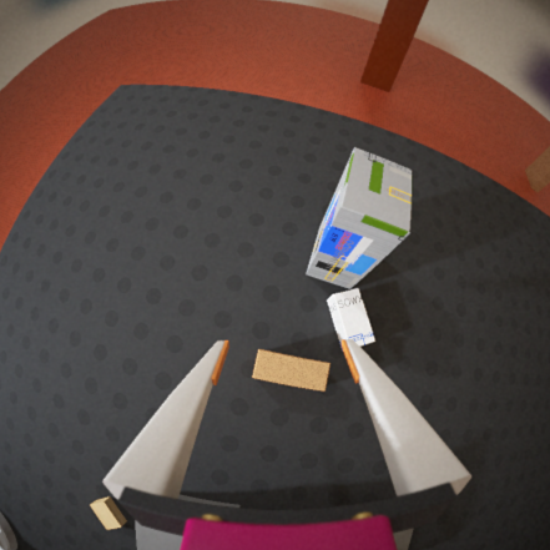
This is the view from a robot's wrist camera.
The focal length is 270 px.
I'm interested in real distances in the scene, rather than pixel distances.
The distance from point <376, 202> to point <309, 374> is 133 mm.
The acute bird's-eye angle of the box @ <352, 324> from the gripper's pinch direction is 76 deg.
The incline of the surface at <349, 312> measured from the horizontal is 0 deg.
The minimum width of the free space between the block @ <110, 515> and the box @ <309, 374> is 206 mm.
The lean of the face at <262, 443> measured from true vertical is 90 deg.
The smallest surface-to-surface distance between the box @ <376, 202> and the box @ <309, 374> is 79 mm.
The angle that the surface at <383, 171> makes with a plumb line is 90 deg.
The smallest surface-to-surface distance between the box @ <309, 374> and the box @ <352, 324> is 24 mm.
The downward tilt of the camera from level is 70 deg.
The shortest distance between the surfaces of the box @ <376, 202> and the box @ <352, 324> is 5 mm.
